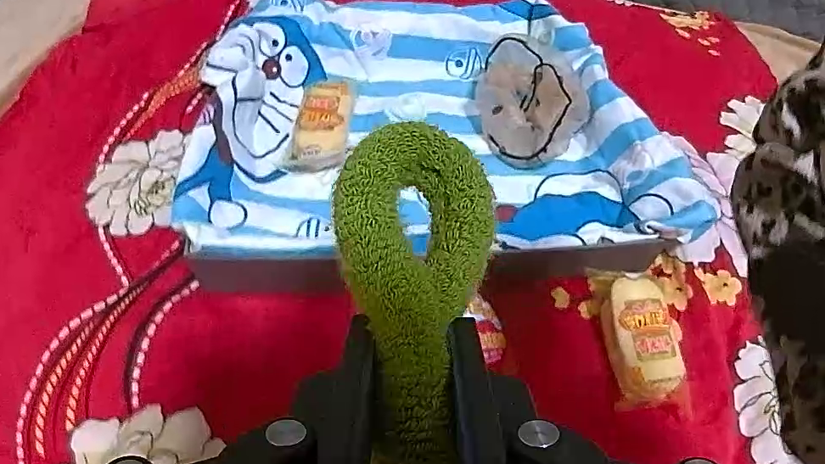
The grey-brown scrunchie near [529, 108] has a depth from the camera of 38.5 cm.
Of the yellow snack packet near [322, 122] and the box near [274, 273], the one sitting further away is the yellow snack packet.
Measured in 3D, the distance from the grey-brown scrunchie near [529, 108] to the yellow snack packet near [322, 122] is 15.3 cm.
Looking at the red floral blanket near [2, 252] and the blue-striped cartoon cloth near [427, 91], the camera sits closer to the red floral blanket.
